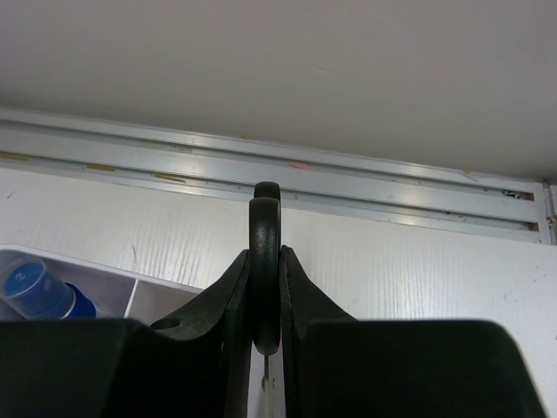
Depth-wise, of point 377,203 and point 482,29, the nearer is point 482,29.
The estimated distance from point 510,198 to point 506,201 is 0.5 inches.
Point 506,201 sits 12.3 inches from the camera.
